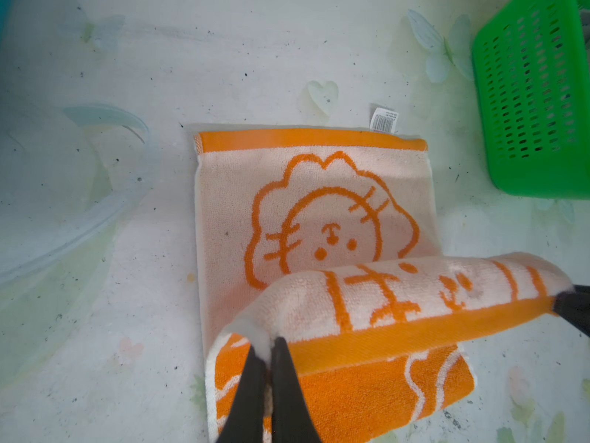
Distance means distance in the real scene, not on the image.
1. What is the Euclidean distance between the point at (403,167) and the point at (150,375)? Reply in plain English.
They're about 28.2 cm apart.
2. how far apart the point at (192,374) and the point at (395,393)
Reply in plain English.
Approximately 17.7 cm.
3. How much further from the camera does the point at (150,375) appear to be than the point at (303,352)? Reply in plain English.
Something like 6.2 cm.
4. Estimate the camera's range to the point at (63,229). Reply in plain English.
15.2 cm, roughly.
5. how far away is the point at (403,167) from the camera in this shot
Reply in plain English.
Around 26.9 cm.
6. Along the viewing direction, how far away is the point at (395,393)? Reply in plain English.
Close to 23.6 cm.
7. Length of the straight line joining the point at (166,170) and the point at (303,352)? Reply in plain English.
Roughly 15.3 cm in a straight line.
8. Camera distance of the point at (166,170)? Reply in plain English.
Roughly 18.0 cm.
